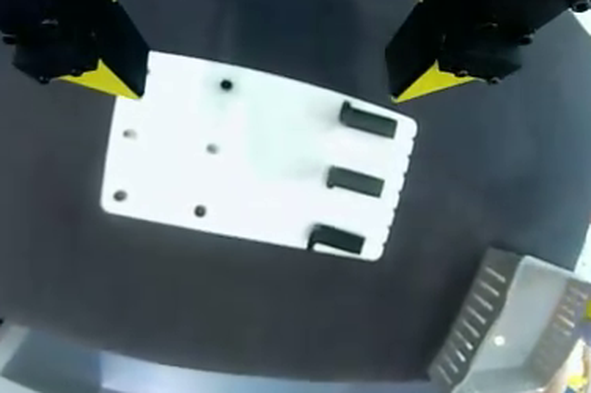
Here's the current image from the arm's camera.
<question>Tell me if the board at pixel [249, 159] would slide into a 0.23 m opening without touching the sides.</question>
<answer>Yes</answer>
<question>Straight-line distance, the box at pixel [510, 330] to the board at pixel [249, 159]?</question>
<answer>The real-world distance between the box at pixel [510, 330] and the board at pixel [249, 159] is approximately 0.525 m.</answer>
